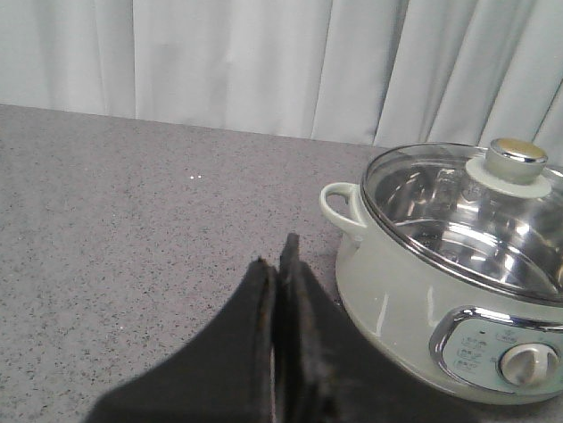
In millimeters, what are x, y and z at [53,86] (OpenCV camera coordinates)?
(-385, -212, 740)

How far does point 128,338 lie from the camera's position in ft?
1.315

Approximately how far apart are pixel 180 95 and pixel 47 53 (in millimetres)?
217

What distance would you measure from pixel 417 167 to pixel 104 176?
42.0cm

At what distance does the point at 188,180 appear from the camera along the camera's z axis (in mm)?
629

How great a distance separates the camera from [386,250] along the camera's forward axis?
350mm

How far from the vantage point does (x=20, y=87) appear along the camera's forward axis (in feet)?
2.433

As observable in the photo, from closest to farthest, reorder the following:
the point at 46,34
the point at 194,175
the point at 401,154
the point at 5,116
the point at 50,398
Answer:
the point at 50,398 → the point at 401,154 → the point at 194,175 → the point at 46,34 → the point at 5,116

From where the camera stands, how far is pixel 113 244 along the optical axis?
0.501m

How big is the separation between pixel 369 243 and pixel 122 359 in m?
0.232

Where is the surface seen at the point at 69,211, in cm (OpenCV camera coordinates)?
(-26.0, 0.0, 54.2)

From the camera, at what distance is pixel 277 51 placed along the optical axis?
70.2cm

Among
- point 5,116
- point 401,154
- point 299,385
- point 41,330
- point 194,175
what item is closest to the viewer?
point 299,385

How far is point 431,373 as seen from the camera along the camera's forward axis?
0.357 meters

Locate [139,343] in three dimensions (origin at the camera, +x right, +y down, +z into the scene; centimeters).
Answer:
(-12.6, 11.7, 39.8)

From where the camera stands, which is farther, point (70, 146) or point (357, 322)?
point (70, 146)

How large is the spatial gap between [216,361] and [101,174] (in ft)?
1.979

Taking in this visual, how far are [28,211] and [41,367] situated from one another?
0.235 metres

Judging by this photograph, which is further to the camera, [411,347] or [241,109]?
[241,109]

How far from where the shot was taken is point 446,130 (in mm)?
782

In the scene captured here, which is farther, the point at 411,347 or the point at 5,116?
the point at 5,116

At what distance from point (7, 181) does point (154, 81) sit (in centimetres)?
27.3

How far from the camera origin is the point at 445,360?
33.7 cm
